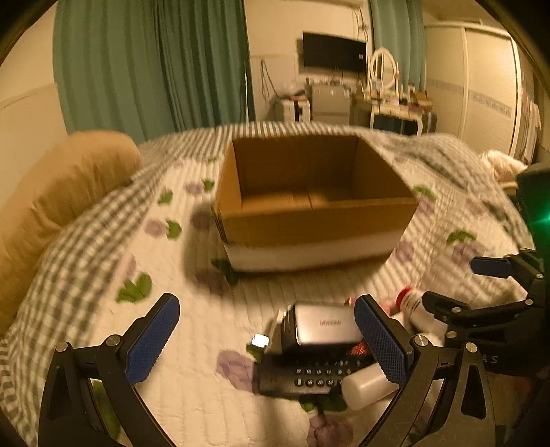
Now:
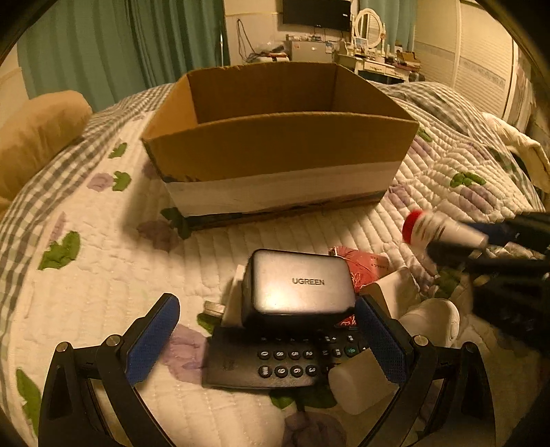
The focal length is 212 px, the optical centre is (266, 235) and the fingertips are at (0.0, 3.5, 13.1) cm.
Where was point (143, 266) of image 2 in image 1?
[203, 306]
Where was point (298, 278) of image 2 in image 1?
[324, 321]
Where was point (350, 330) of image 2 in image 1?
[358, 357]
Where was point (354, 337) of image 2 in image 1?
[361, 361]
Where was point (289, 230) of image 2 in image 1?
[316, 283]
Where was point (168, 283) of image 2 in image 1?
[222, 320]
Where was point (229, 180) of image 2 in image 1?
[276, 249]
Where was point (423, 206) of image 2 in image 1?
[423, 261]
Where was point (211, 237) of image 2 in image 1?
[255, 286]
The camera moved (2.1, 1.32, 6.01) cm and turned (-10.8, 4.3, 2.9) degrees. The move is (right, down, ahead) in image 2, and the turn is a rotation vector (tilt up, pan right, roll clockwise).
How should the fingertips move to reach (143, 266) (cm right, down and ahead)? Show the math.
In image 1: (203, 306)
Lens distortion: too large to triangulate
Depth by eye: about 14.8 cm
Right of the camera: about -9.8 cm
Down from the camera: about 2.5 cm
Offset = (right, down, depth) - fingertips = (-9.8, 2.5, 14.8) - (0.0, 3.5, 13.1) = (-9.8, -1.0, 1.7) cm
If I closed now, would that point be between the fingertips? no
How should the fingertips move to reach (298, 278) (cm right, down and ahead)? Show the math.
In image 1: (324, 321)
Lens distortion: too large to triangulate
Depth by eye: about 11.8 cm
Right of the camera = (x - centre x) * depth / focal length = (298 - 266) * 11.8 / 212 = 1.8 cm
Down from the camera = (y - centre y) * depth / focal length = (278 - 235) * 11.8 / 212 = 2.4 cm
Offset = (right, down, depth) - fingertips = (1.8, 2.4, 11.8) - (0.0, 3.5, 13.1) = (1.8, -1.1, -1.3) cm
If I closed now, would that point be between the fingertips? maybe
